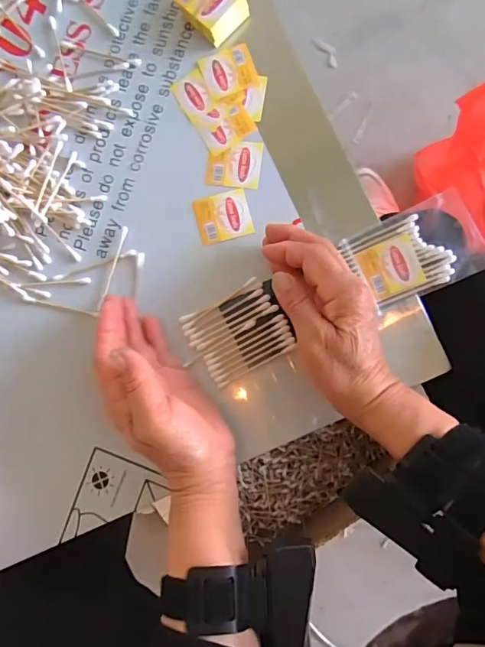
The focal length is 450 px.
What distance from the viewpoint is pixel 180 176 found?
385 millimetres

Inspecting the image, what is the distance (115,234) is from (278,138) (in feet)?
0.521

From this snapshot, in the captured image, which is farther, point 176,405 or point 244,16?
point 244,16

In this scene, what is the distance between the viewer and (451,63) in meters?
0.824

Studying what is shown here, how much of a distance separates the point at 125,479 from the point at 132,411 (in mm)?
105

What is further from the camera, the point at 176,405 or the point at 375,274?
the point at 375,274

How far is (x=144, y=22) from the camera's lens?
39.4cm

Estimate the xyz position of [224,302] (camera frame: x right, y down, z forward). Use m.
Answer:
(-0.015, -0.017, 0.374)

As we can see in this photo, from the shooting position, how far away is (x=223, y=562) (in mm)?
284

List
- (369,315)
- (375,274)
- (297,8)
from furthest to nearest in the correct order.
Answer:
(297,8)
(375,274)
(369,315)

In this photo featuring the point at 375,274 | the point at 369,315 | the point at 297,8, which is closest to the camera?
the point at 369,315

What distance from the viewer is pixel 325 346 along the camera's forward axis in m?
0.292

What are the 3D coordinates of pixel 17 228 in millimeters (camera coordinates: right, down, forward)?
(-190, -81, 384)

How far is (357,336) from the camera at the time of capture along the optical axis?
28.9cm

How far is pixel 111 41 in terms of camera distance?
39.4cm

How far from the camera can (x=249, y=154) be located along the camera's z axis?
380 millimetres

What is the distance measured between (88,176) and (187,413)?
22.7 centimetres

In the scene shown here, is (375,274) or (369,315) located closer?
(369,315)

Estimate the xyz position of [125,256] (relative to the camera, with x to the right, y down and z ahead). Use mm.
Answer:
(-97, -56, 379)

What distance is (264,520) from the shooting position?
765 mm

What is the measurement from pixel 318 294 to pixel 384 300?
8.0 centimetres

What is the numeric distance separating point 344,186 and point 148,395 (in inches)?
8.94

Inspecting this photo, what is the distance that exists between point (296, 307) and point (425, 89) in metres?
0.730
